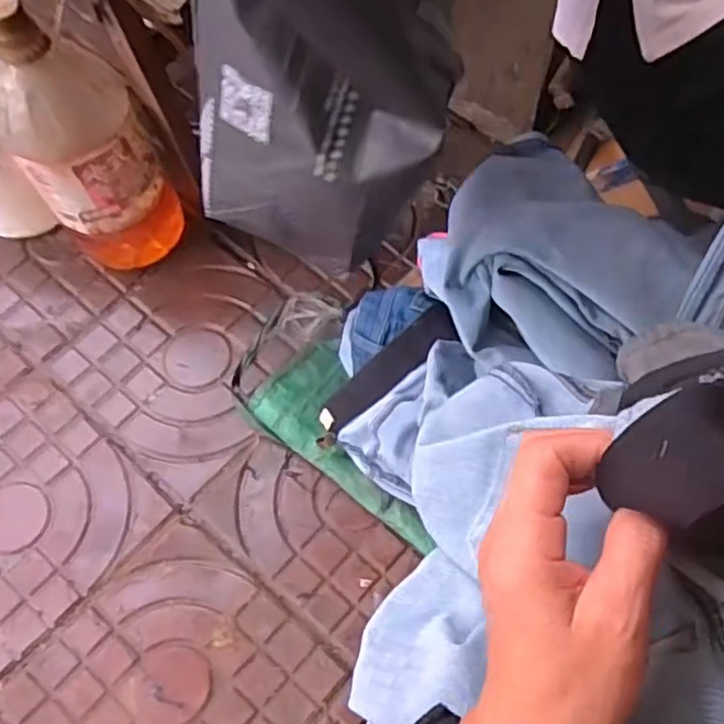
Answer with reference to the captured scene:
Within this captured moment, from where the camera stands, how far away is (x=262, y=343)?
3.334ft

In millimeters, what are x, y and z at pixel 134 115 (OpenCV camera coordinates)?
(-274, -298, 968)

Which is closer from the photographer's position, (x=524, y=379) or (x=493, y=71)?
(x=524, y=379)

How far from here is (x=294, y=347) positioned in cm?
100.6

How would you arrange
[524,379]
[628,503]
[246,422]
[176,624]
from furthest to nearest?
[246,422], [176,624], [524,379], [628,503]

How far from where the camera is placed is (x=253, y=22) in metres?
0.451

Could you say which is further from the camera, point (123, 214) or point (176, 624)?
point (123, 214)

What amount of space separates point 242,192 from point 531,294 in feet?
0.821

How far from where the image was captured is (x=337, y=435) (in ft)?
2.799

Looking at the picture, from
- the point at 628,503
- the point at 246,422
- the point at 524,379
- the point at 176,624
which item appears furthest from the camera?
the point at 246,422

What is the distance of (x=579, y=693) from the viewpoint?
0.223 m

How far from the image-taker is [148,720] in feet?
2.666

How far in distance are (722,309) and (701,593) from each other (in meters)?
0.373

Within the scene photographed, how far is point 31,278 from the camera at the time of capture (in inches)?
45.26

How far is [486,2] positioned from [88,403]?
2.543 ft

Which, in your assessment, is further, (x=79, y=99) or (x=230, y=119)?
(x=79, y=99)

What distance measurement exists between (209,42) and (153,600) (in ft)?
2.151

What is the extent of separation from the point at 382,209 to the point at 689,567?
33.5 cm

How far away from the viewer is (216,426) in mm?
971

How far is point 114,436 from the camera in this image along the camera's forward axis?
0.993 meters

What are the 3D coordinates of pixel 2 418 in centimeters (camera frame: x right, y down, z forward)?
(-48.8, 8.9, 104.1)

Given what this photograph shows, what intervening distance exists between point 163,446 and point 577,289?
615 millimetres

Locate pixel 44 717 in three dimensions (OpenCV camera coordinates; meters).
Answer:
(-0.374, 0.432, 0.840)
